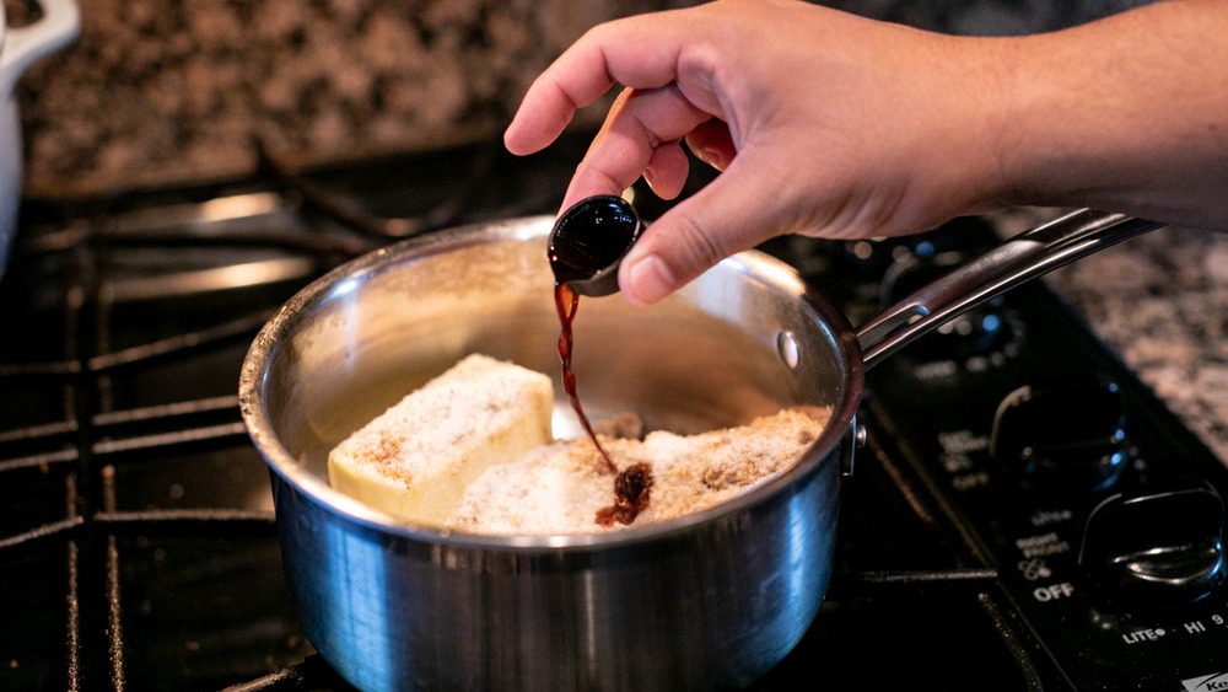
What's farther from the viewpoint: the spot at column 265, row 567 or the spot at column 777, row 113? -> The spot at column 265, row 567
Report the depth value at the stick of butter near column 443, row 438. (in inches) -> Approximately 15.6 in
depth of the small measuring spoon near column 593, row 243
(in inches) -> Approximately 14.9 in
